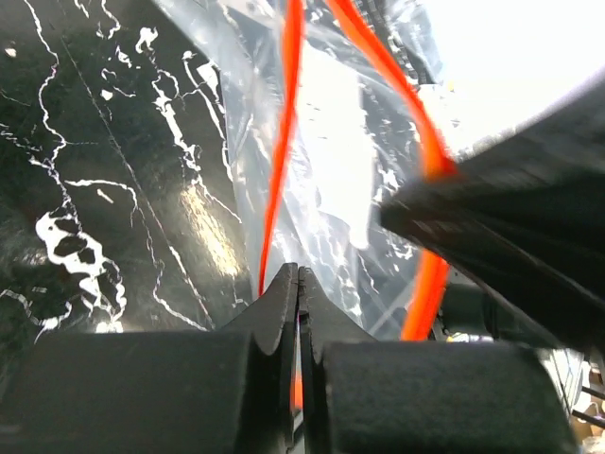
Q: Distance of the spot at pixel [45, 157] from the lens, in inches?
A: Its depth is about 8.1in.
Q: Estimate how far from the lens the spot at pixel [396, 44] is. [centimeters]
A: I'd estimate 47.5cm.
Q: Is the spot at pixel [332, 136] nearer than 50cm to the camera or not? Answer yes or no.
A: yes
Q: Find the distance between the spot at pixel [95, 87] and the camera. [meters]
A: I'd say 0.227m.
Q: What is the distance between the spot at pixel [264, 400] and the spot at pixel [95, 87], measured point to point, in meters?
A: Approximately 0.243m.
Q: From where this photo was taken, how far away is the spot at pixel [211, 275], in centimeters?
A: About 26.7cm.
